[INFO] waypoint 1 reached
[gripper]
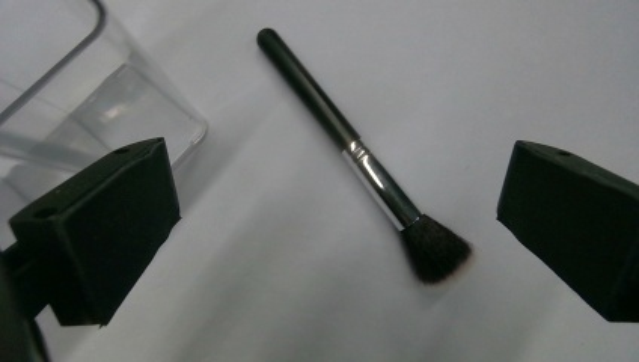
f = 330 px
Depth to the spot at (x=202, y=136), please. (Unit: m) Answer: Roughly 0.162 metres.
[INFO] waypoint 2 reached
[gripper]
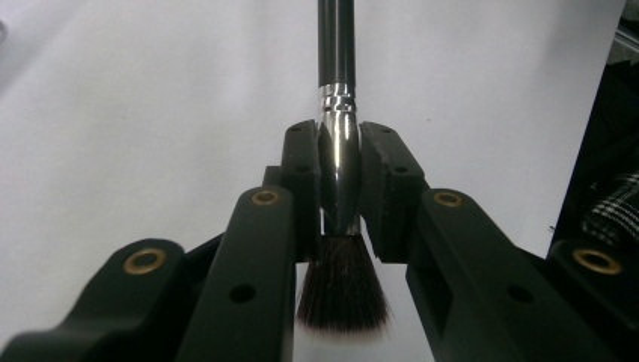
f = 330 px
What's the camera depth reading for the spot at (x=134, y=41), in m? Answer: Roughly 0.170 metres.
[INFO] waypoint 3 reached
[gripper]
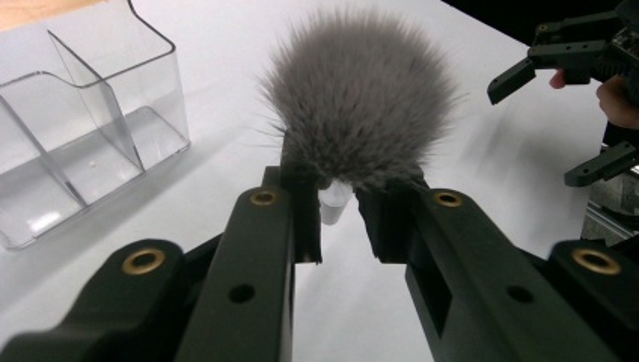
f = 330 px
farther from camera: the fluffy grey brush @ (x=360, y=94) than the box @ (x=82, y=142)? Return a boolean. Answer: False
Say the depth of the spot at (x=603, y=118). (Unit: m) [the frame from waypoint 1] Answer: Roughly 0.170 metres.
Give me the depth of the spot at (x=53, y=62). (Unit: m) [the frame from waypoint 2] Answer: Roughly 0.161 metres.
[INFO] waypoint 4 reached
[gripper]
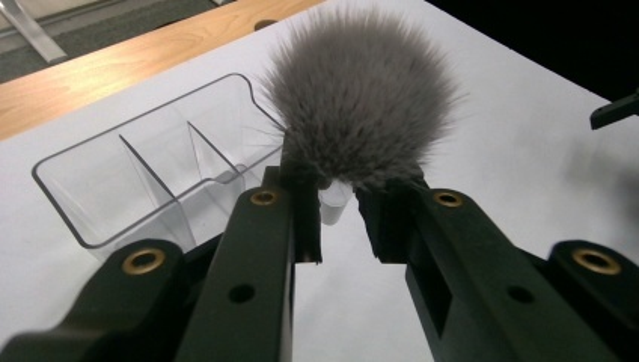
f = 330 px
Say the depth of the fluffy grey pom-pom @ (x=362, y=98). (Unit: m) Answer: Roughly 0.083 metres.
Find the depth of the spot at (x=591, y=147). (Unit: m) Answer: Roughly 0.398 metres.
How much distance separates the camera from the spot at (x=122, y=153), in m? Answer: Roughly 0.194 metres.
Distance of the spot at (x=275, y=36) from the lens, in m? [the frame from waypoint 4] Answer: Roughly 0.419 metres.
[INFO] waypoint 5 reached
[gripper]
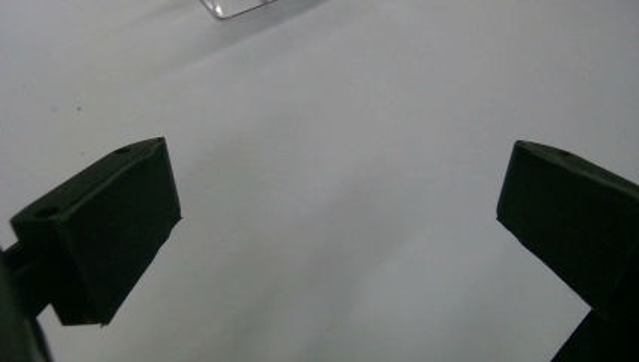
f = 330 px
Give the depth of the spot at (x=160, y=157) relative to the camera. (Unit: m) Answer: Roughly 0.082 metres.
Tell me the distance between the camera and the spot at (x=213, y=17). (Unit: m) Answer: Roughly 0.260 metres.
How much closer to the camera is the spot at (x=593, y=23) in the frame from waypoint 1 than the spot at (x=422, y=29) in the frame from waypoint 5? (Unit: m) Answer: 0.086 metres.
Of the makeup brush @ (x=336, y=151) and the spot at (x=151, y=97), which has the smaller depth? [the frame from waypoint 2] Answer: The makeup brush @ (x=336, y=151).
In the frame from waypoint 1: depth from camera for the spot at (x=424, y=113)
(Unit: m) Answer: Roughly 0.169 metres.
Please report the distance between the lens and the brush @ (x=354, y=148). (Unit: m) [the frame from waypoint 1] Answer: Roughly 0.163 metres.
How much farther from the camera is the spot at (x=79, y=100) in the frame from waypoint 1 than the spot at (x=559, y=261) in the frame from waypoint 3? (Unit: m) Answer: 0.100 metres.
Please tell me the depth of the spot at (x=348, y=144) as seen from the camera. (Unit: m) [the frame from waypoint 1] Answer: Roughly 0.163 metres.
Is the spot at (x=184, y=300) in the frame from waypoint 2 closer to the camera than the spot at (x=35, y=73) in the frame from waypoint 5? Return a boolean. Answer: True
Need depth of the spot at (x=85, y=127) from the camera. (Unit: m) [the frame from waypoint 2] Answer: Roughly 0.155 metres.
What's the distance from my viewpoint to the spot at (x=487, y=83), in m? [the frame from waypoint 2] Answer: Roughly 0.190 metres.
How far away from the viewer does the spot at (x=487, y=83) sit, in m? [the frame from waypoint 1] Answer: Roughly 0.172 metres.
